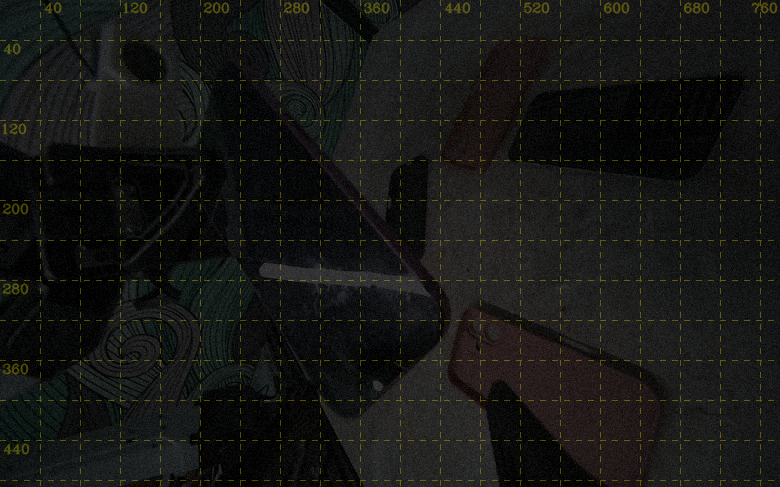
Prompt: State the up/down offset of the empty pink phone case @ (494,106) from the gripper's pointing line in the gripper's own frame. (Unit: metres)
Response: For the arm to point straight at the empty pink phone case @ (494,106), its up/down shift in the gripper's own frame is 0.074 m up.

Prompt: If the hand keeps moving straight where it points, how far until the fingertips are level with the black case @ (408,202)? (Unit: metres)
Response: To be level with the black case @ (408,202), the gripper must still advance 0.317 m.

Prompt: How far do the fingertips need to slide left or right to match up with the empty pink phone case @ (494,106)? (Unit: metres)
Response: The TCP must translate sideways to align with the empty pink phone case @ (494,106), by 0.114 m right.

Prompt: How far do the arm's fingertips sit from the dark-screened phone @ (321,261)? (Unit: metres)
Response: Distance from the claw tips to the dark-screened phone @ (321,261) is estimated at 0.053 m.

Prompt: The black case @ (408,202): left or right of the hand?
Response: Compared with the jaws, the black case @ (408,202) is off to the right.

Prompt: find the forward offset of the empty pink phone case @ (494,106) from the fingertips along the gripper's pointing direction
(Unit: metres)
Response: Ignoring sideways offset, the empty pink phone case @ (494,106) is ahead of the fingertips along the approach axis by 0.293 m.

